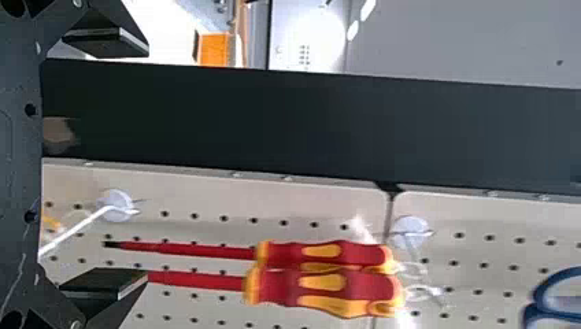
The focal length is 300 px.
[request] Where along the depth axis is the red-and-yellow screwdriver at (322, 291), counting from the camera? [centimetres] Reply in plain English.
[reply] The z-distance from the camera to the red-and-yellow screwdriver at (322, 291) is 18.5 cm.
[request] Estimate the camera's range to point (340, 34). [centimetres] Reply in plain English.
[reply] Point (340, 34) has a depth from the camera of 191.3 cm.
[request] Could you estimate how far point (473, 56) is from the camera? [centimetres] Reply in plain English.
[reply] From the lens, point (473, 56) is about 188.1 cm away.
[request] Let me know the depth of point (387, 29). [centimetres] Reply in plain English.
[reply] The distance between the lens and point (387, 29) is 189.3 cm.
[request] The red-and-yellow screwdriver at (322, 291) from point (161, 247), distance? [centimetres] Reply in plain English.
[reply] A straight line from the red-and-yellow screwdriver at (322, 291) to point (161, 247) would be 13.3 cm long.
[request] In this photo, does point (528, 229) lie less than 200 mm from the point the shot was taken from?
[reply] no
